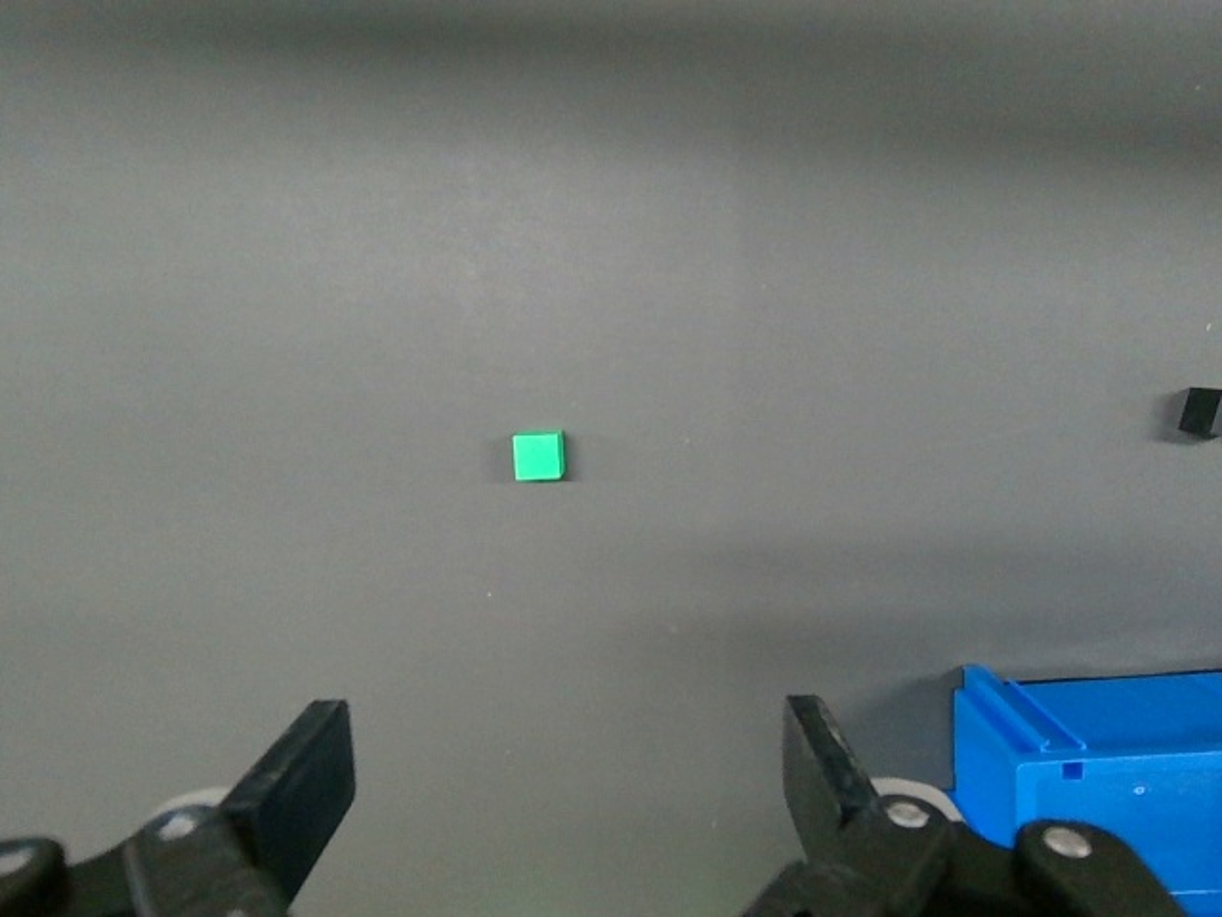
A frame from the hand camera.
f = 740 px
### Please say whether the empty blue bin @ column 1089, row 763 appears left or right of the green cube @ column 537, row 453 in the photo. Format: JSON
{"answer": "right"}

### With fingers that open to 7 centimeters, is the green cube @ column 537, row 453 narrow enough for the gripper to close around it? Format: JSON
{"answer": true}

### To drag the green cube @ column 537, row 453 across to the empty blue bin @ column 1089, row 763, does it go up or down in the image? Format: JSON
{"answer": "down"}

